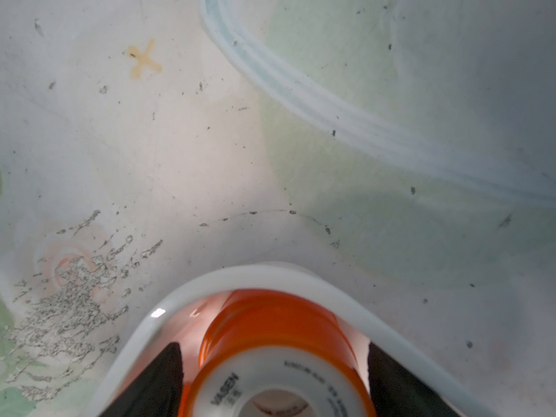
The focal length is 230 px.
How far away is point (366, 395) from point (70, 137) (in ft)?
0.668

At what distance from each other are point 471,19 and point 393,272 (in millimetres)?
129

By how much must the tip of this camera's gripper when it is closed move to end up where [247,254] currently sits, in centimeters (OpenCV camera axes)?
(-1.5, -2.8, 4.5)

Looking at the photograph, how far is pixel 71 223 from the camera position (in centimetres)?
14.7

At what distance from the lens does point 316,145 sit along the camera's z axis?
135 mm

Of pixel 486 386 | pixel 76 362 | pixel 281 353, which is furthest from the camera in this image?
pixel 76 362

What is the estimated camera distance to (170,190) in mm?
142

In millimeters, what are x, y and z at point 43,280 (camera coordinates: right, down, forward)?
(-157, 45, 149)

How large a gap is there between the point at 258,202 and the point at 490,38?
0.144 meters

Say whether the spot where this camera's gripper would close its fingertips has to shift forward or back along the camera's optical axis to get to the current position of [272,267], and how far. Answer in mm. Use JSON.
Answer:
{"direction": "forward", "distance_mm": 43}

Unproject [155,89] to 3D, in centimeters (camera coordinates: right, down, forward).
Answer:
(-7.5, -6.8, 14.3)

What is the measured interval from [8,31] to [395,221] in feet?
0.879

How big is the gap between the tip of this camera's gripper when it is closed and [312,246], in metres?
0.058

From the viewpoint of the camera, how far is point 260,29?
0.137 meters

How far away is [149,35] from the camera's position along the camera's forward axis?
143mm

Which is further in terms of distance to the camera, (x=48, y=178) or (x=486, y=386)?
(x=48, y=178)

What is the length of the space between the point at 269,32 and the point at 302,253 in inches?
4.71

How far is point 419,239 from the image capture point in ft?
0.425

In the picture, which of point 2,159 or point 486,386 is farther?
point 2,159

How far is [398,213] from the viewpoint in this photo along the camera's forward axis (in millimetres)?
131

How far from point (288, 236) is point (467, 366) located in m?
0.115

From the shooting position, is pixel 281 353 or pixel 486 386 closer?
pixel 281 353

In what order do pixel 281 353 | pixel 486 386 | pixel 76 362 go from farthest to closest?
pixel 76 362 > pixel 486 386 > pixel 281 353

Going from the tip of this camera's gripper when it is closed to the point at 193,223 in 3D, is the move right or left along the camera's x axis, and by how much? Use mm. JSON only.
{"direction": "left", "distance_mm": 49}

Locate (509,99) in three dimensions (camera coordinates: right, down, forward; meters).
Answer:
(0.118, -0.052, 0.126)

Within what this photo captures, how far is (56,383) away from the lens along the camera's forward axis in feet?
0.487

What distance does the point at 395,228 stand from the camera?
0.131 meters
